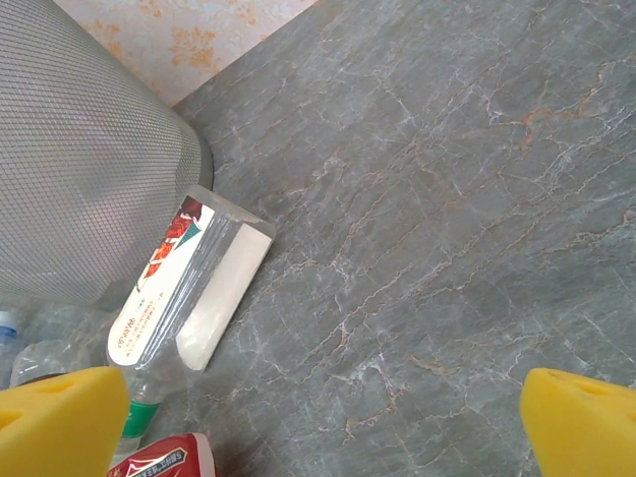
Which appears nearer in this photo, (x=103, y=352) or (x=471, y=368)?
(x=471, y=368)

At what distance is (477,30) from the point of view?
0.289m

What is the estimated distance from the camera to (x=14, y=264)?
29.0cm

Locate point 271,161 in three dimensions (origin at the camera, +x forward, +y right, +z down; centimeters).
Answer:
(35.1, -4.1, -6.8)

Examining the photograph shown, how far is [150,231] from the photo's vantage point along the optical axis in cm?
33.0

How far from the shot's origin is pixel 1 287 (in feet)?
1.015

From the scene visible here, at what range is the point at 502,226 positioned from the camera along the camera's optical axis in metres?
0.226

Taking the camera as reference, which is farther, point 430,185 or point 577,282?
point 430,185

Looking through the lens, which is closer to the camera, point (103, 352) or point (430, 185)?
point (430, 185)

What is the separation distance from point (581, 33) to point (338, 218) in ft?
0.639

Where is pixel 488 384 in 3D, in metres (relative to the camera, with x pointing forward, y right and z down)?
(0.199, 0.086, 0.074)

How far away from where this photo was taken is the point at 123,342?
25.9 cm

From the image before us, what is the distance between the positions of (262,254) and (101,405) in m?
0.210

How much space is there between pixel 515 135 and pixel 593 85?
0.050m

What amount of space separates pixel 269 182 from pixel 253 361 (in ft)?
0.486

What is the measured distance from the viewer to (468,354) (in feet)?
0.686

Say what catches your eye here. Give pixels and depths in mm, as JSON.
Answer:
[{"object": "bin wall", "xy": [74, 179], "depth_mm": 281}, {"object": "white-and-red-labelled bottle", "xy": [186, 291], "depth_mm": 259}]

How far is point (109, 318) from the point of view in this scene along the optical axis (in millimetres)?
384
